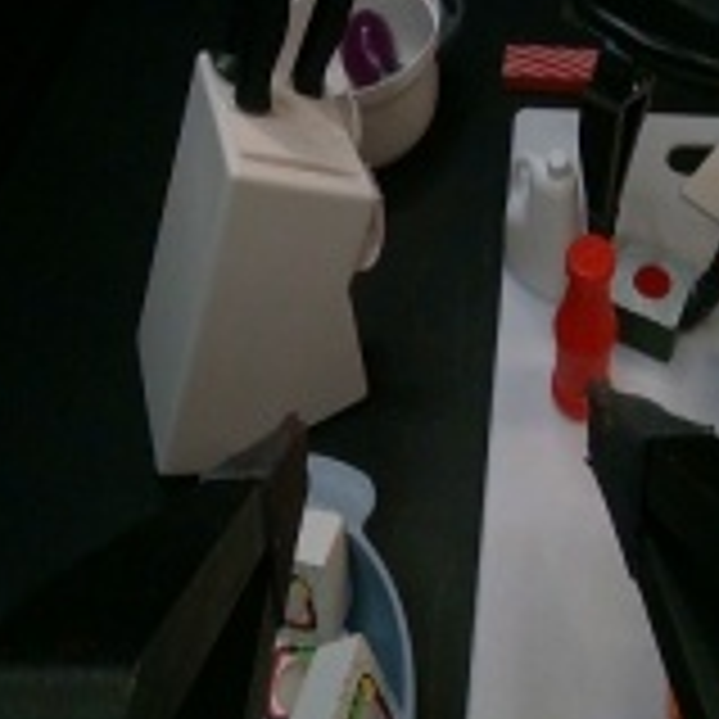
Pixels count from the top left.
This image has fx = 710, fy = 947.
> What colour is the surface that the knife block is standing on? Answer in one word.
Black
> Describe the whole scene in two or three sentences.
A pale block with dark handles sticking out of it stands on a dark surface, with a light pot holding something purple behind it. To the right, a red bottle and a white jug-shaped item are on a long white board, along with some other small items. At the bottom, dark gripper fingers frame a blue container holding white toy-like pieces with colourful markings.
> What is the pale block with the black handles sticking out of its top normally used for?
It is normally used for storing kitchen knives.
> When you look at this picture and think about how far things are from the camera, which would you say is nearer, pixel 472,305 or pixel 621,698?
pixel 621,698
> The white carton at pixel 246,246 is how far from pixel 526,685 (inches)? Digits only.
6.6
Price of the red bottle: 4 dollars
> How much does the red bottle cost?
4 dollars
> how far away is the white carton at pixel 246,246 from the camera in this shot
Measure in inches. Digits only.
10.9
